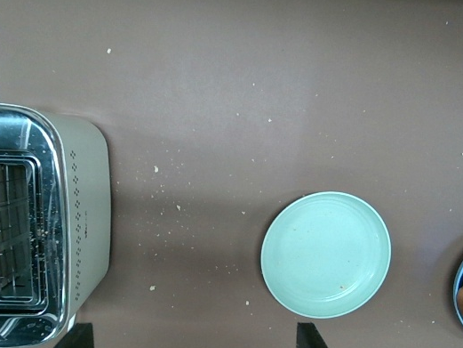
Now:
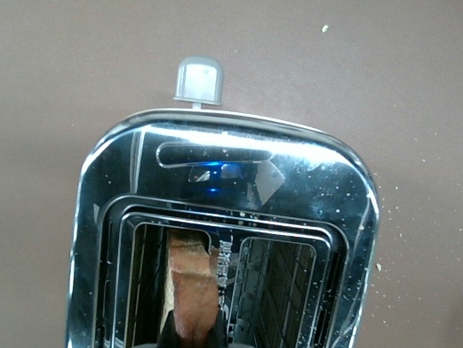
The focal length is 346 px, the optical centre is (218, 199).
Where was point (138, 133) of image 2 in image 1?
out of view
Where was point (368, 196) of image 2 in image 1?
[43, 135]
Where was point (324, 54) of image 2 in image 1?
[112, 67]
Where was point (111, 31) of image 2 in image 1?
out of view
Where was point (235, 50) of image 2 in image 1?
[53, 70]
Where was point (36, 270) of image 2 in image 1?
out of view
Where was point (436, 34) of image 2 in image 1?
[183, 47]
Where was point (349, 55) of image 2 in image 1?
[129, 66]
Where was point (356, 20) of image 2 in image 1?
[129, 43]
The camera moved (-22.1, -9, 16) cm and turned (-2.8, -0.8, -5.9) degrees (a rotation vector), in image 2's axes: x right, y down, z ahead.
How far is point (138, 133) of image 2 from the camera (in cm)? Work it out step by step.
Match in image 1: out of view, so can't triangulate
Depth by eye: about 15.3 cm
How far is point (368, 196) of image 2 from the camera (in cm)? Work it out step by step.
Match in image 1: (43, 135)
Lens distortion: small
With the camera's turn undone = (43, 135) rotated by (2.8, 0.8, 5.9) degrees = (55, 100)
Disparity in x = 55 - 368 = -313 px
Pixels from centre = 55 - 218 = -163 px
Depth = (focal length * move right - pixels from centre * move ahead) / disparity = (346 * (-22.1) - (-163) * 16) / (-313) = (-7646.6 - (-2608)) / (-313) = -5038.6 / (-313) = 16.1 cm
